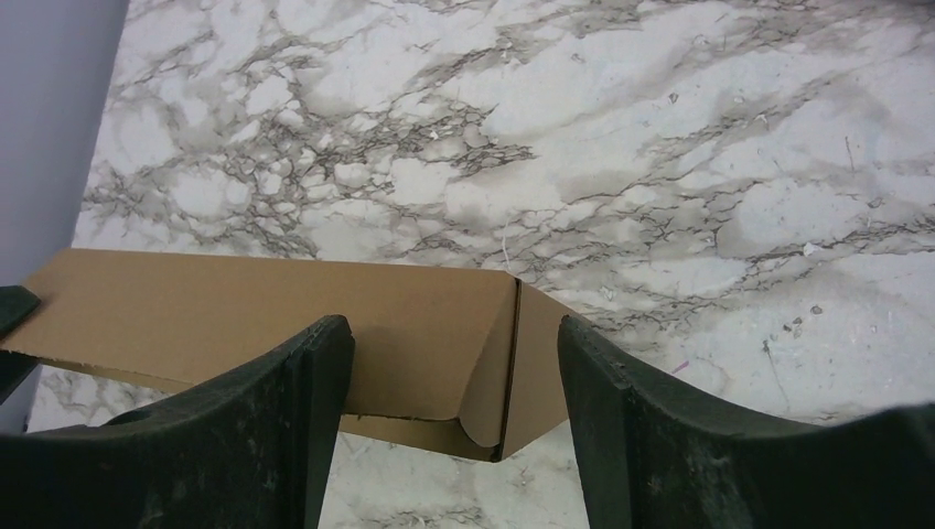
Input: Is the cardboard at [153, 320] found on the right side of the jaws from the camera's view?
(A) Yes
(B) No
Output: (B)
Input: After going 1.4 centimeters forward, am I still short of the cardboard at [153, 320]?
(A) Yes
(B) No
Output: (A)
